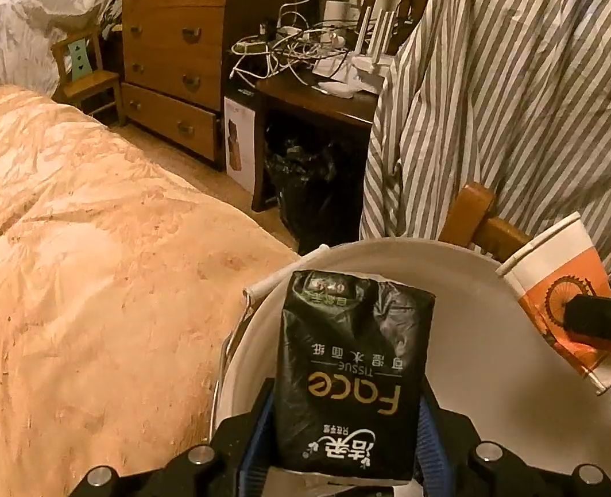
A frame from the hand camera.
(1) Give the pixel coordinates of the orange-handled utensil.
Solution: orange-handled utensil not visible
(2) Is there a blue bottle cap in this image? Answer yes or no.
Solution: no
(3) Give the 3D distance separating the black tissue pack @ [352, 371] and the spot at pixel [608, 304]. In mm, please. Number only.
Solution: 119
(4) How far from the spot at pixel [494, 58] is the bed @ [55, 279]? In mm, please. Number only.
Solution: 676
